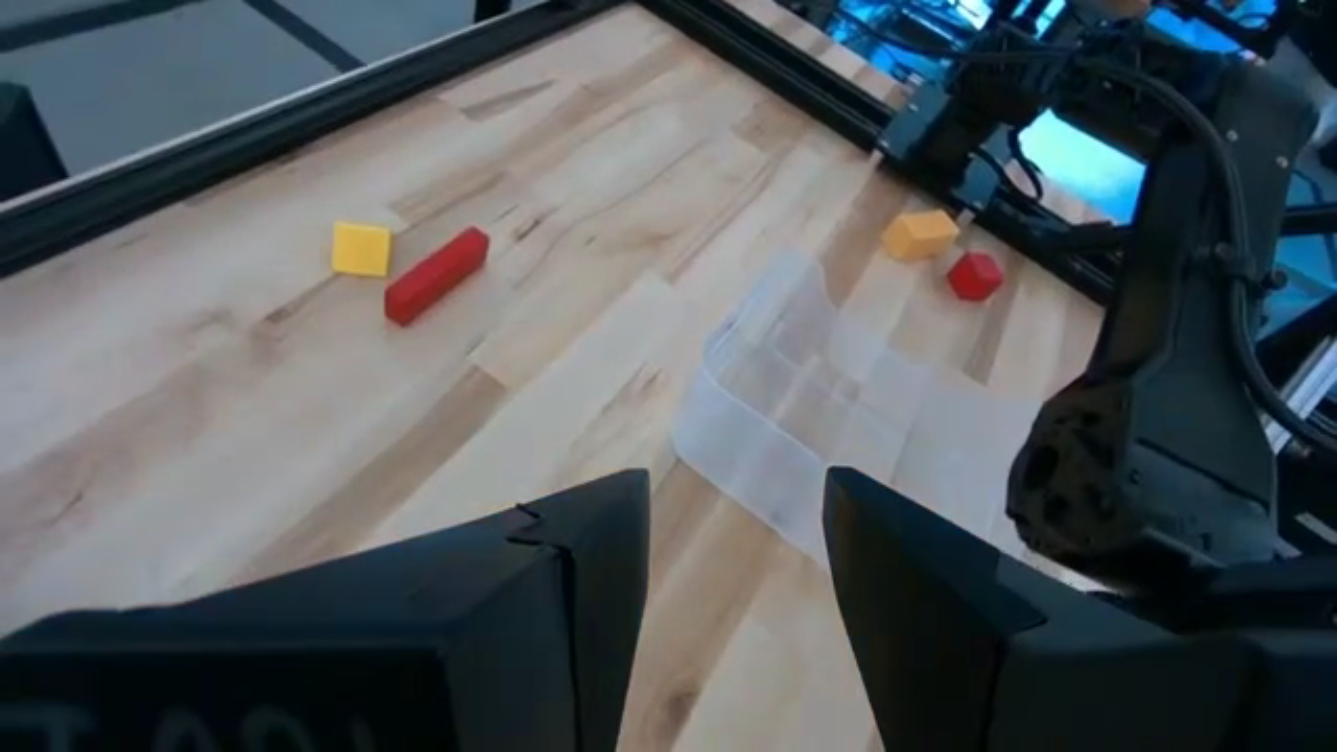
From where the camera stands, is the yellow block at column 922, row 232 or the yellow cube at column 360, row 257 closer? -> yellow cube
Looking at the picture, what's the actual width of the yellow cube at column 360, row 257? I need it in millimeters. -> 33
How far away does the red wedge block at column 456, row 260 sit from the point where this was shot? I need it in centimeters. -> 40.6
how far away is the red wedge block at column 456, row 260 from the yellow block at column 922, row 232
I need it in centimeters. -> 39.1
